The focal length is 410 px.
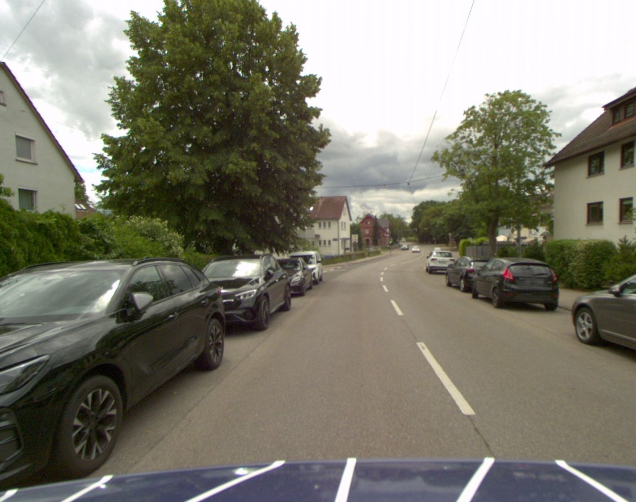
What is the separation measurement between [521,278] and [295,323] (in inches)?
242

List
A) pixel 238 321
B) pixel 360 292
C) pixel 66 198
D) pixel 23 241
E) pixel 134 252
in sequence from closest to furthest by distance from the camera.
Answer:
pixel 238 321 < pixel 23 241 < pixel 134 252 < pixel 360 292 < pixel 66 198

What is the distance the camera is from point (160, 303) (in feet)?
15.3

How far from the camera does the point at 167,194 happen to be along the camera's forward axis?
22.4 metres

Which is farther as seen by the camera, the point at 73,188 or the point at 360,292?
the point at 73,188

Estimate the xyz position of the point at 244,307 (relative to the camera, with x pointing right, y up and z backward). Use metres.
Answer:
(-1.41, -1.12, -8.19)

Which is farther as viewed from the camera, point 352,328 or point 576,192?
point 576,192

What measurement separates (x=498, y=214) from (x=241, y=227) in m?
18.1

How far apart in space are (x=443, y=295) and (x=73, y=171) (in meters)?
23.4

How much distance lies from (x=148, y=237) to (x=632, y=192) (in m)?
21.2

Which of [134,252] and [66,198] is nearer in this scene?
[134,252]

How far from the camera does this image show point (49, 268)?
8890 millimetres

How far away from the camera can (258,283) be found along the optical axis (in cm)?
926

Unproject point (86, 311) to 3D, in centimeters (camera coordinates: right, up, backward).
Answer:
(-262, -69, -489)

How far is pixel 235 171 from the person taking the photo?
17.7 metres

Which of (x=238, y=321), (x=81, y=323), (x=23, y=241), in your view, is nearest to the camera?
(x=81, y=323)

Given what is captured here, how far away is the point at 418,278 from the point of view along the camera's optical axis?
2497cm

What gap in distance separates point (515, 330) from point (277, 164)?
13231mm

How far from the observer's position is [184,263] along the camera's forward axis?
1540 centimetres

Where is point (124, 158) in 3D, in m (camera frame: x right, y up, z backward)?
(-9.18, 4.43, -20.60)

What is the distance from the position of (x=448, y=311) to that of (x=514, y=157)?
2059 cm

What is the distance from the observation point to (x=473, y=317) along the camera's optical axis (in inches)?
405

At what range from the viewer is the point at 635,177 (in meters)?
18.2
